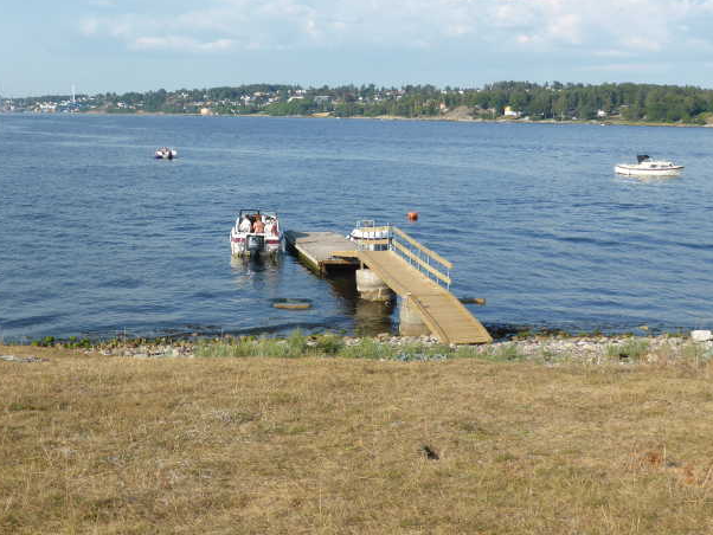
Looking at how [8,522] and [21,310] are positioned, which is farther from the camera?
[21,310]

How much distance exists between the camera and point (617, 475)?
9.47m

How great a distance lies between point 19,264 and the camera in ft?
111

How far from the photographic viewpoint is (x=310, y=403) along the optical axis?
1215 cm

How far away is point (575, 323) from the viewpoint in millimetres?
26529

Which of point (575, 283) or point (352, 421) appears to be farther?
point (575, 283)

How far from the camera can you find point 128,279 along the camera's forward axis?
1245 inches

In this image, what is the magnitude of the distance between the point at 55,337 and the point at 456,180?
200 feet

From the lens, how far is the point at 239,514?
8.05m

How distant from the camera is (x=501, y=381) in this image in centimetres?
1428

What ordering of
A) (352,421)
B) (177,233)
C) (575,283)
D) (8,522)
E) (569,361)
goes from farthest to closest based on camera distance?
(177,233)
(575,283)
(569,361)
(352,421)
(8,522)

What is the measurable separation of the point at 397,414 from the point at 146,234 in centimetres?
3432

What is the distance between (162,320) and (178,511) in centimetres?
1839

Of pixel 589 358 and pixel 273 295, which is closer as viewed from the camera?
pixel 589 358

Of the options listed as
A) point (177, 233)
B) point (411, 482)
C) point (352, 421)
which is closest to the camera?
point (411, 482)

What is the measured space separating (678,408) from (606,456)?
305 cm

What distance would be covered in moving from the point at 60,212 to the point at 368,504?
4710 cm

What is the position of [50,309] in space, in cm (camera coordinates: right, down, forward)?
(-1168, 161, 2645)

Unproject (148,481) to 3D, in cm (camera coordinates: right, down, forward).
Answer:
(-260, 267, 880)

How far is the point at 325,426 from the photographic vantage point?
36.2ft

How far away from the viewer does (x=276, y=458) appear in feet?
31.9

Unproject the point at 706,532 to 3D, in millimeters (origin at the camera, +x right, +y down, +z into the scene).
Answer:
(3807, 2878, 7982)

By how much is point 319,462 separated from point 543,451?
10.6 feet
